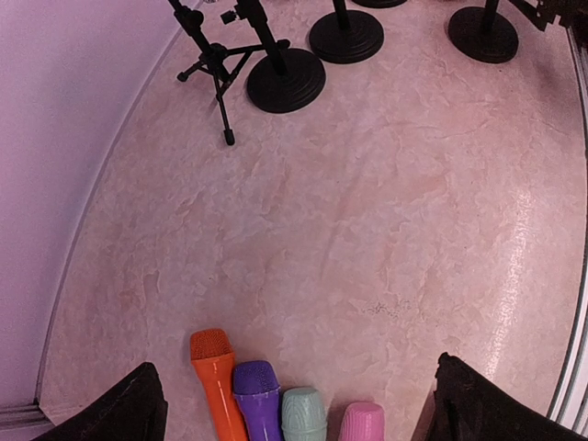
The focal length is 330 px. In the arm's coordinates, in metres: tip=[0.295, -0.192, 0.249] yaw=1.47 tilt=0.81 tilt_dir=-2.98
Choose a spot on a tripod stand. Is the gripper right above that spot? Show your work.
Tripod stand: pixel (190, 18)
Where the gripper would land: (359, 340)
Error right in the picture ~ -0.144 m
Error up in the picture ~ 0.341 m
Picture right, in the arm's axes = (cos(yaw), sin(yaw)) = (cos(1.47), sin(1.47)) = (0.101, 0.995)
Picture up, in the arm's axes = (-sin(yaw), cos(yaw)) = (-0.995, 0.101)
Move = error right * picture right + error up * picture up = -0.144 * (0.101, 0.995) + 0.341 * (-0.995, 0.101) = (-0.354, -0.109) m
Goal = tip + move = (0.295, -0.192) + (-0.354, -0.109) = (-0.059, -0.301) m
Length of the move = sqrt((-0.354)**2 + (-0.109)**2) = 0.370 m
Lined up (within 0.02 m)? 0.370 >= 0.02, so no
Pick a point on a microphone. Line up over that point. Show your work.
Microphone: pixel (255, 386)
Where the gripper would land: (359, 340)
Error right in the picture ~ -0.097 m
Error up in the picture ~ -0.043 m
Picture right, in the arm's axes = (cos(yaw), sin(yaw)) = (cos(1.47), sin(1.47)) = (0.101, 0.995)
Picture up, in the arm's axes = (-sin(yaw), cos(yaw)) = (-0.995, 0.101)
Move = error right * picture right + error up * picture up = -0.097 * (0.101, 0.995) + (-0.043) * (-0.995, 0.101) = (0.033, -0.101) m
Goal = tip + move = (0.295, -0.192) + (0.033, -0.101) = (0.328, -0.293) m
Length of the move = sqrt(0.033**2 + (-0.101)**2) = 0.106 m
Lined up before moving (within 0.02 m)? 0.106 >= 0.02, so no
